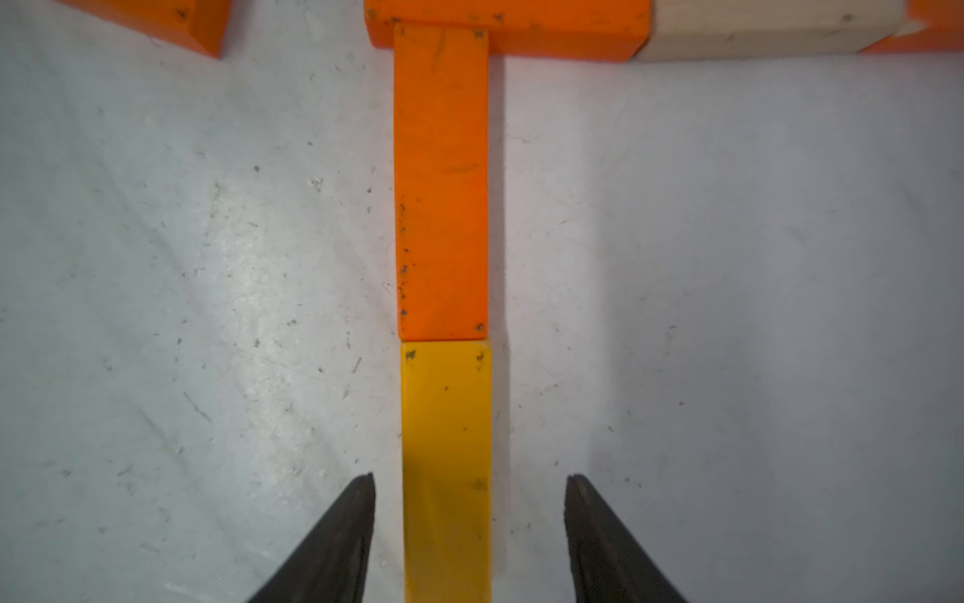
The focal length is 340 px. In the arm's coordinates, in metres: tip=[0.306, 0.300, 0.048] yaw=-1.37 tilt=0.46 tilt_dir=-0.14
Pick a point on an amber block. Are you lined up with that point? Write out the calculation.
Amber block: pixel (447, 459)
Going straight down, the gripper lands at: (463, 468)
Offset right in the picture ≈ -0.005 m
Offset up in the picture ≈ 0.003 m
Picture right, in the arm's axes = (cos(yaw), sin(yaw)) = (cos(-1.37), sin(-1.37)) = (0.199, -0.980)
Picture up, in the arm's axes = (-sin(yaw), cos(yaw)) = (0.980, 0.199)
Move = offset right × picture right + offset up × picture up = -0.005 × (0.199, -0.980) + 0.003 × (0.980, 0.199) = (0.002, 0.005) m
New position = tip + move = (0.306, 0.300) + (0.002, 0.005) = (0.308, 0.305) m
Distance to move = √(0.002² + 0.005²) = 0.005 m
Lined up (within 0.02 m)? 0.005 < 0.02, so yes
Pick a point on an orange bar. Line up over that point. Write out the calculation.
Orange bar: pixel (443, 178)
Going straight down, the gripper lands at: (463, 468)
Offset right in the picture ≈ -0.007 m
Offset up in the picture ≈ 0.085 m
Picture right, in the arm's axes = (cos(yaw), sin(yaw)) = (cos(-1.37), sin(-1.37)) = (0.199, -0.980)
Picture up, in the arm's axes = (-sin(yaw), cos(yaw)) = (0.980, 0.199)
Move = offset right × picture right + offset up × picture up = -0.007 × (0.199, -0.980) + 0.085 × (0.980, 0.199) = (0.082, 0.024) m
New position = tip + move = (0.306, 0.300) + (0.082, 0.024) = (0.388, 0.324) m
Distance to move = √(0.082² + 0.024²) = 0.085 m
Lined up before the move (within 0.02 m)? 0.085 ≥ 0.02, so no
